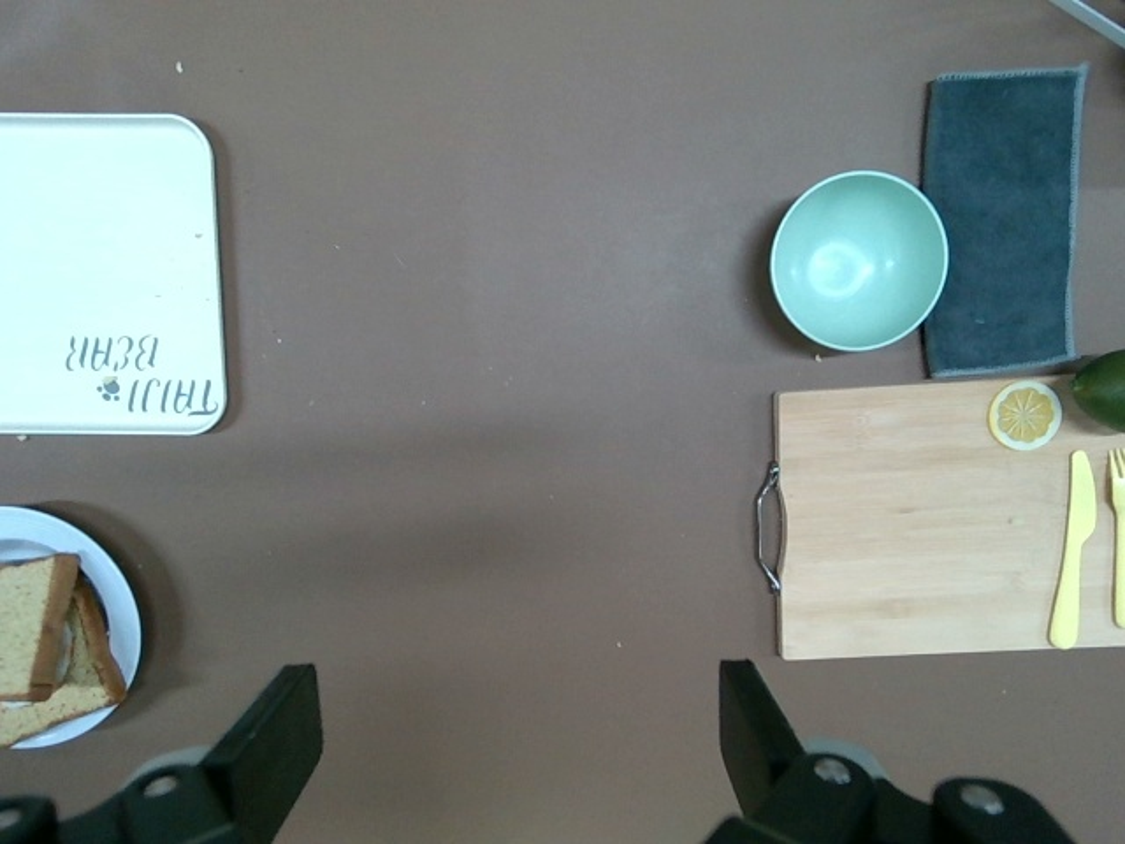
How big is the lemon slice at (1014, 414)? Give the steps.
Physical span ≈ 5.9 cm
Edges: (988, 414), (1060, 414)
Span in the image = 1060 − 988 = 72 px
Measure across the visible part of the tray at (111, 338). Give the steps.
Physical span ≈ 26.9 cm
Edges: (113, 115), (113, 433)
Span in the image = 433 − 115 = 318 px
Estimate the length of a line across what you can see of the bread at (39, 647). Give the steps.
Physical span ≈ 11.0 cm
Edges: (39, 560), (39, 698)
Span in the image = 698 − 560 = 138 px
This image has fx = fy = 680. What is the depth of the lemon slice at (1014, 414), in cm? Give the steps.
Depth = focal length × physical span / span in the image = 680 × 5.9 / 72 = 55.7 cm
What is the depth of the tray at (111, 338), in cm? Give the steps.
Depth = focal length × physical span / span in the image = 680 × 26.9 / 318 = 57.5 cm
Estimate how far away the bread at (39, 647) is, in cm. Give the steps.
Depth = focal length × physical span / span in the image = 680 × 11.0 / 138 = 54.2 cm
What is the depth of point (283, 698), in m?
0.131
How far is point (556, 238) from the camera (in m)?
0.566
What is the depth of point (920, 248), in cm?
52.4
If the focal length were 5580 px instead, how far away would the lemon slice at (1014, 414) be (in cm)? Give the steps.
Depth = focal length × physical span / span in the image = 5580 × 5.9 / 72 = 457.2 cm
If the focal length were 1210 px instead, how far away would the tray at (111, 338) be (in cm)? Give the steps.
Depth = focal length × physical span / span in the image = 1210 × 26.9 / 318 = 102.4 cm
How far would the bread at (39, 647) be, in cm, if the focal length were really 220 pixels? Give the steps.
Depth = focal length × physical span / span in the image = 220 × 11.0 / 138 = 17.5 cm
